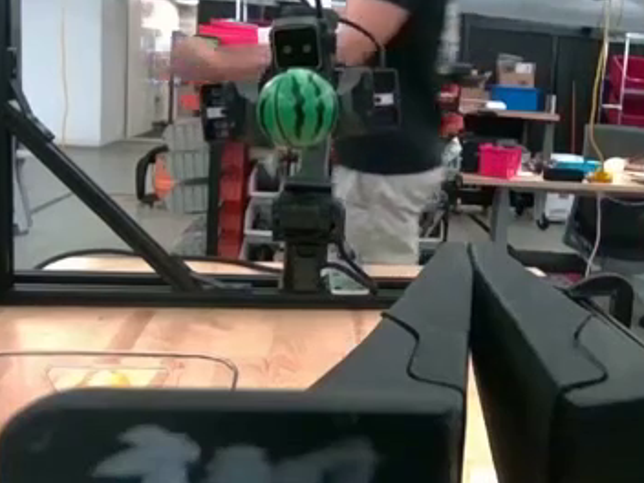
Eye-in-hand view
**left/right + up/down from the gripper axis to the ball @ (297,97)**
Left by 9 cm; down by 5 cm

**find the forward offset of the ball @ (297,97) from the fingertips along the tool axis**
34 cm

